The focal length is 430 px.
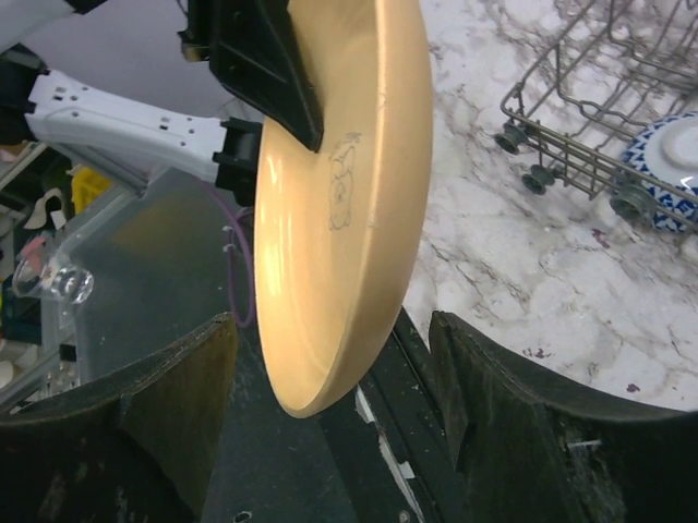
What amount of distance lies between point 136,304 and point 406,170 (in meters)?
0.72

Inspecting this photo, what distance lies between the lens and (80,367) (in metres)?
0.72

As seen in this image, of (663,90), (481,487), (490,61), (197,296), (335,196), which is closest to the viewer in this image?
(481,487)

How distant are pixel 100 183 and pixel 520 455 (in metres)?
2.40

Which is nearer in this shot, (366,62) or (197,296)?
(366,62)

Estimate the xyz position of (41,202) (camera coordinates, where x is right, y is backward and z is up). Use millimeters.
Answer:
(-1577, -2145, 318)

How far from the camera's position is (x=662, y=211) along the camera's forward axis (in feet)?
1.16

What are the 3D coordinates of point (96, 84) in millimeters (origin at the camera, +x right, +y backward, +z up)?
(-403, -666, 284)

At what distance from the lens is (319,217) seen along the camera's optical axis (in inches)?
8.68

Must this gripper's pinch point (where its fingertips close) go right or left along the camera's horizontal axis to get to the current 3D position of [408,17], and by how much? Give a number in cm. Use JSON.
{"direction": "right", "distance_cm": 1.9}

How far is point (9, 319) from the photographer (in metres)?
1.97

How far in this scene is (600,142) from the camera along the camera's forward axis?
459 mm

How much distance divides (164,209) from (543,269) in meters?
0.63

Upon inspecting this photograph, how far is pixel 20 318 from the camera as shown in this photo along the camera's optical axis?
6.383ft

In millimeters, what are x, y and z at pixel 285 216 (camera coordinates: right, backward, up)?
(-41, -259, 29)

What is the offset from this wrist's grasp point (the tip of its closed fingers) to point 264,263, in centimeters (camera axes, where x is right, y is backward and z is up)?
(-4.8, -11.3, 2.0)

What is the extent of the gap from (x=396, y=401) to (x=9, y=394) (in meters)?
0.72

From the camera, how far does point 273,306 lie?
0.811 feet

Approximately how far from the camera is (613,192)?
43.6 centimetres

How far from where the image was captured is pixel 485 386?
0.09m

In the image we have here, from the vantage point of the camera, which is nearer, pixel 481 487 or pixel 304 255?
pixel 481 487

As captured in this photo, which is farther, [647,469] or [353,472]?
[353,472]

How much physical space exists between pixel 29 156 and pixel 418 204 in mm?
2597

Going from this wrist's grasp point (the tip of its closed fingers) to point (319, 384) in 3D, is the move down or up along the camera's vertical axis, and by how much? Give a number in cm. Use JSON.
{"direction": "down", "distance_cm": 3.1}

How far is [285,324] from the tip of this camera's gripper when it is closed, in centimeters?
9.0

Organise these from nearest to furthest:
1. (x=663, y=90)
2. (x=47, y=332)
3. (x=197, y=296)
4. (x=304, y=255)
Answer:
(x=304, y=255) < (x=663, y=90) < (x=197, y=296) < (x=47, y=332)

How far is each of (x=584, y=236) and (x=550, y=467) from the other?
0.43 metres
